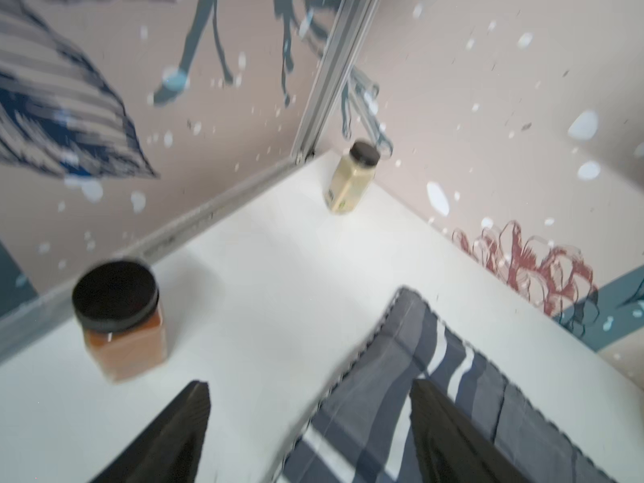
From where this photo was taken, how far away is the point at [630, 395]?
Looks like 45.8 cm.

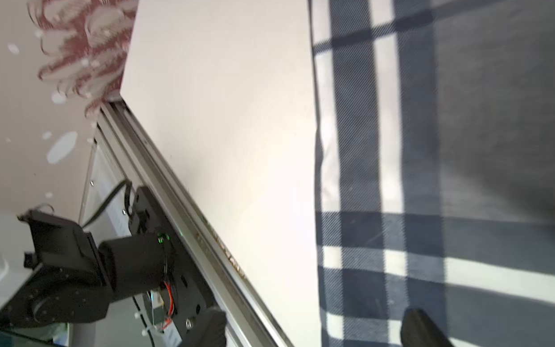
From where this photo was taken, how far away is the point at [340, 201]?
Looks like 20.3 cm.

